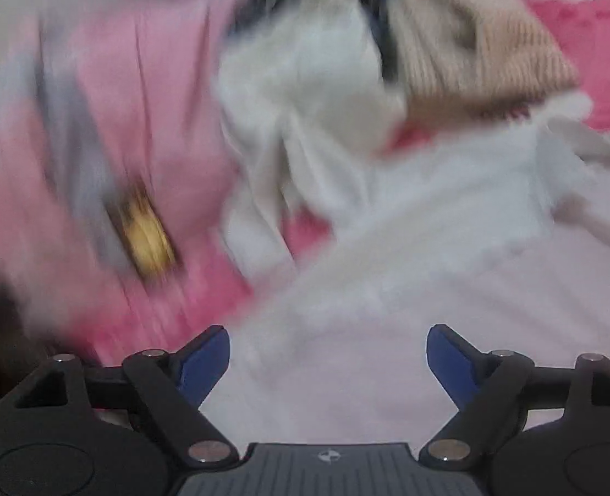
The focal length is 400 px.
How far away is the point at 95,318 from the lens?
0.55 meters

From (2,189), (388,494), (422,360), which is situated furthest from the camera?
(2,189)

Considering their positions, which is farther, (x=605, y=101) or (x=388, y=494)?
(x=605, y=101)

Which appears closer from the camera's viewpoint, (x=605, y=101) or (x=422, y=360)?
(x=422, y=360)

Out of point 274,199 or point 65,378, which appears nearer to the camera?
point 65,378

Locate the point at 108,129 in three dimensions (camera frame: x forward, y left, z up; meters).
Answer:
(0.578, 0.312, 0.183)

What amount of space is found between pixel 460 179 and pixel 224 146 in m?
0.32

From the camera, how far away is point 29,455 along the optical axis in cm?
5.0

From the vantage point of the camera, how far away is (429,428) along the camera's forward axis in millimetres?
258

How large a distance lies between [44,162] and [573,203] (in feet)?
2.25

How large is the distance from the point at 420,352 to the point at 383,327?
4.5cm

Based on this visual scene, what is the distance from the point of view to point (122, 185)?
0.59m

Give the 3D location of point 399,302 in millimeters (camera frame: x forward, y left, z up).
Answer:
(349, -81, -47)

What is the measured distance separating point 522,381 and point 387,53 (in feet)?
1.64

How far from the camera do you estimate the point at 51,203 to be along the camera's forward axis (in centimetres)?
52.1

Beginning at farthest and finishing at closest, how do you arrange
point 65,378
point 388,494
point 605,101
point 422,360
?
point 605,101 → point 422,360 → point 65,378 → point 388,494

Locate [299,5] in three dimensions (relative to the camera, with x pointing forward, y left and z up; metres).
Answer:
(0.498, 0.012, 0.333)

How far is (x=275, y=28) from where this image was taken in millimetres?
521

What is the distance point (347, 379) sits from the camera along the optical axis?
1.066ft

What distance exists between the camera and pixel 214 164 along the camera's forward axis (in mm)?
563

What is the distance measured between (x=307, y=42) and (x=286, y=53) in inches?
1.31

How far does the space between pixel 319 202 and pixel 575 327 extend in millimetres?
299

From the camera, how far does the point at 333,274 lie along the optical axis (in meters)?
0.41
